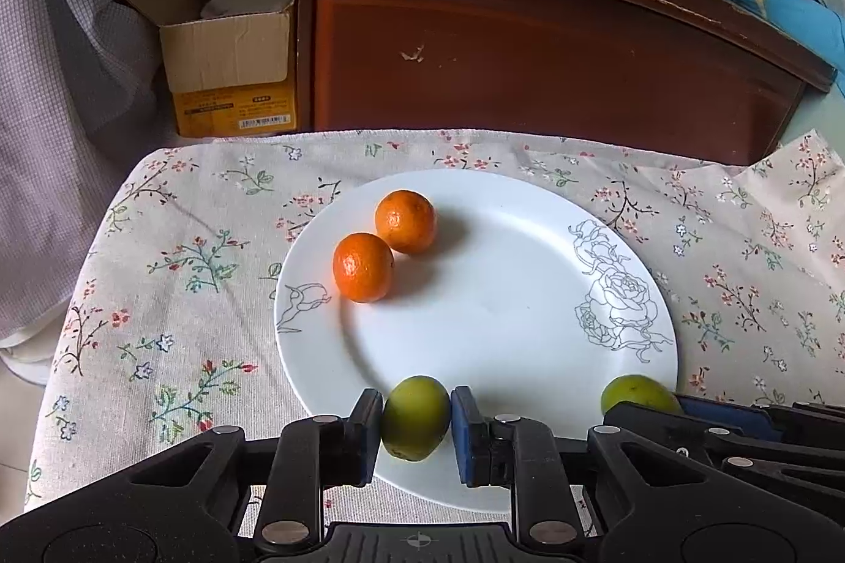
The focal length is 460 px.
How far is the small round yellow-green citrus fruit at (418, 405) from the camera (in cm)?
15.5
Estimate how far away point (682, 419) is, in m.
0.131
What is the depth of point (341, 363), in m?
0.195
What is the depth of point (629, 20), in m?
0.255
